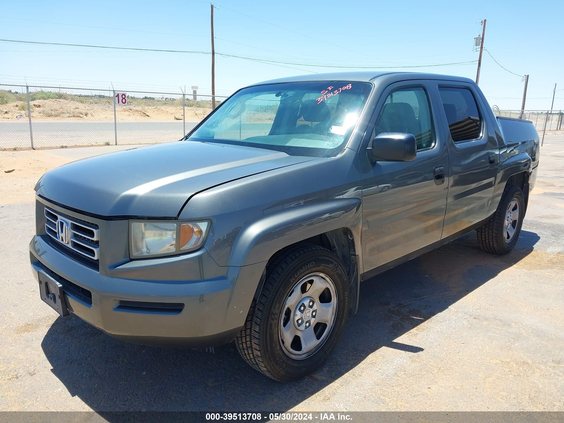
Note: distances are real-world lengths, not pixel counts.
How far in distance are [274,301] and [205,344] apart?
432mm

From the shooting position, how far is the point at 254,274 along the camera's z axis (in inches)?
92.3

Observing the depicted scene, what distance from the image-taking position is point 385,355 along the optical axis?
310 centimetres

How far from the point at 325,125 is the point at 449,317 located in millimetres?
1875

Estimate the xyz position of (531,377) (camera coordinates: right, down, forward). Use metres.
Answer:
(1.57, 1.05, 2.85)

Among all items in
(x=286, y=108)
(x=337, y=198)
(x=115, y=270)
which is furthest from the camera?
(x=286, y=108)

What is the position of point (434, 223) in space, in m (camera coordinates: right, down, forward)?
(1.25, 0.10, 3.70)

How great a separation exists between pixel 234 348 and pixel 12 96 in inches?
2198

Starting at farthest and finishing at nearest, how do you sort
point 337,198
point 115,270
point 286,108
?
point 286,108, point 337,198, point 115,270

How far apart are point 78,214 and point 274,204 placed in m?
1.06

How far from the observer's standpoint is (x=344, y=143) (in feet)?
9.78

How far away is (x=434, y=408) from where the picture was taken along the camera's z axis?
8.30 feet

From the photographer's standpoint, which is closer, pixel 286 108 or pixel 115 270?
pixel 115 270

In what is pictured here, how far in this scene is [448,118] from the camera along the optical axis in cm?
387

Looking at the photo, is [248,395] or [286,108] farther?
[286,108]

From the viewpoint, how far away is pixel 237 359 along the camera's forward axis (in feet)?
9.98

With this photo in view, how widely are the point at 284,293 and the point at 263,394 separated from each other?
64cm

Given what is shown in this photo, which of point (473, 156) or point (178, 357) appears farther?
point (473, 156)

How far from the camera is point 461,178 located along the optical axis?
3.89 m

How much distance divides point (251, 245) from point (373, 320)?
67.8 inches

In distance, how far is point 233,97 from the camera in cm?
429

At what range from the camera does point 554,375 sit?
113 inches

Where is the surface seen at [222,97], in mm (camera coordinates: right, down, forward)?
(-2790, -5329, 21172)
